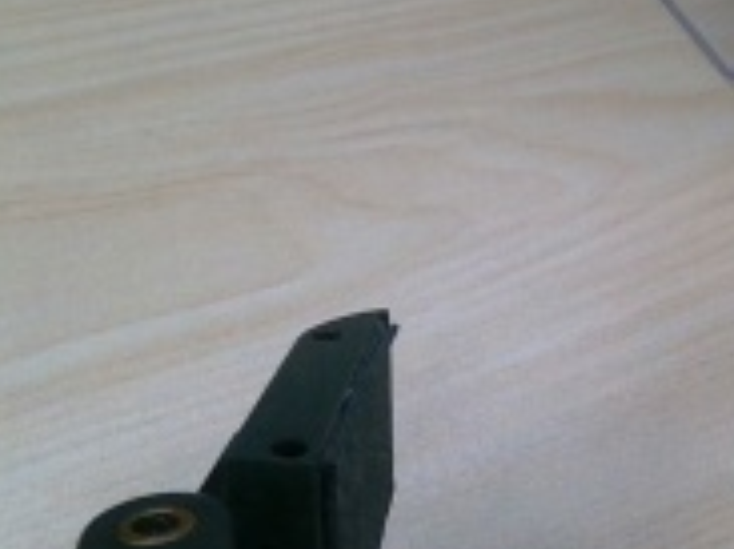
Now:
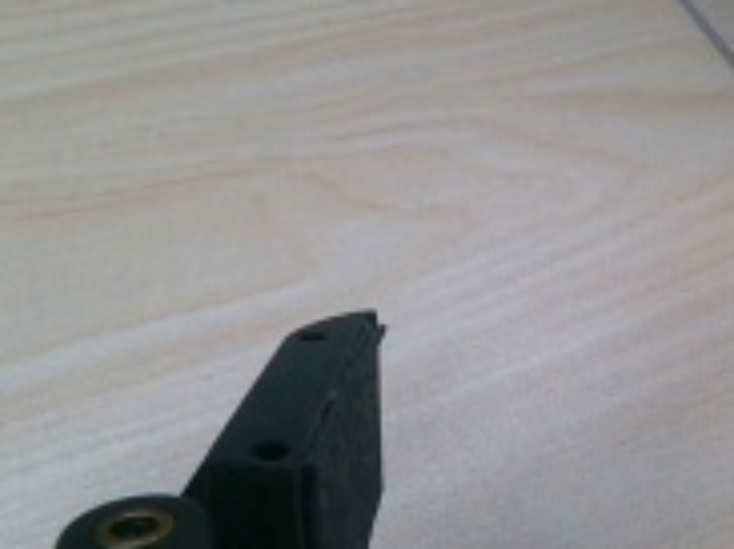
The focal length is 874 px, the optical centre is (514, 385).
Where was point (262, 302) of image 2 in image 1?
[261, 298]
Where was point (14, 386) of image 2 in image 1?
[22, 380]
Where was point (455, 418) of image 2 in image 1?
[448, 408]
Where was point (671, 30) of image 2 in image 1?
[658, 33]
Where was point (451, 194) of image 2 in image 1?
[444, 193]
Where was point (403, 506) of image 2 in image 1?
[398, 493]
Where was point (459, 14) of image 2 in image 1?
[451, 18]
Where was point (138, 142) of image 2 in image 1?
[140, 144]
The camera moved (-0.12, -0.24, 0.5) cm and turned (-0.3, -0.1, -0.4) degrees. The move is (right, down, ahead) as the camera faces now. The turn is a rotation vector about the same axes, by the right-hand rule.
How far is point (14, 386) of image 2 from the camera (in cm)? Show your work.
In image 1: (22, 380)
Lens distortion: small
Without the rotation = (22, 380) rotated by (0.3, 0.1, 0.4) degrees = (24, 372)
Shift in y = 372 - 386 = -14 px
Pixels from centre = 372 - 385 = -13 px
Depth = (focal length · move down - pixels from centre · move ahead) / shift = (874 · (-0.24) - (-13) · 0.5) / (-14) = (-209.76 - (-6.5)) / (-14) = -203.26 / (-14) = 14.5 cm
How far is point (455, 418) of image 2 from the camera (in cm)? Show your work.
In image 1: (448, 408)
Lens distortion: small
Without the rotation = (448, 408) rotated by (0.3, 0.1, 0.4) degrees = (449, 403)
Shift in y = 403 - 418 = -15 px
Pixels from centre = 403 - 385 = 18 px
Depth = (focal length · move down - pixels from centre · move ahead) / shift = (874 · (-0.24) - 18 · 0.5) / (-15) = (-209.76 - 9) / (-15) = -218.76 / (-15) = 14.6 cm
